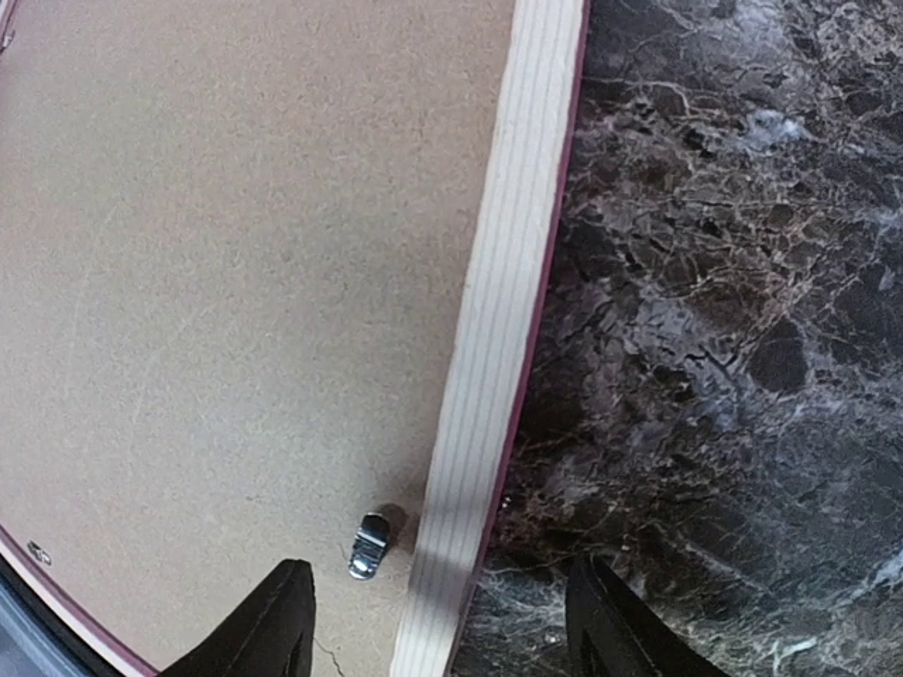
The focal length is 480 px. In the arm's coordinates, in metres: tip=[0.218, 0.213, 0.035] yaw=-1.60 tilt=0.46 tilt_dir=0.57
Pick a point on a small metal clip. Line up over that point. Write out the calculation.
Small metal clip: at (370, 545)
Spot straight below the gripper: (456, 554)
Offset right in the image: about -0.022 m
Offset up in the image: about 0.000 m
Image right, in the arm's axes = (cos(yaw), sin(yaw)) = (cos(-1.60), sin(-1.60)) = (-0.029, -1.000)
Image up, in the arm's axes = (-sin(yaw), cos(yaw)) = (1.000, -0.029)
Move = offset right * image right + offset up * image up = -0.022 * (-0.029, -1.000) + 0.000 * (1.000, -0.029) = (0.001, 0.022) m
New position = tip + move = (0.218, 0.213) + (0.001, 0.022) = (0.219, 0.235) m
Length of the move = sqrt(0.001^2 + 0.022^2) = 0.022 m
Lined up to begin with (within 0.02 m)? 0.022 >= 0.02, so no
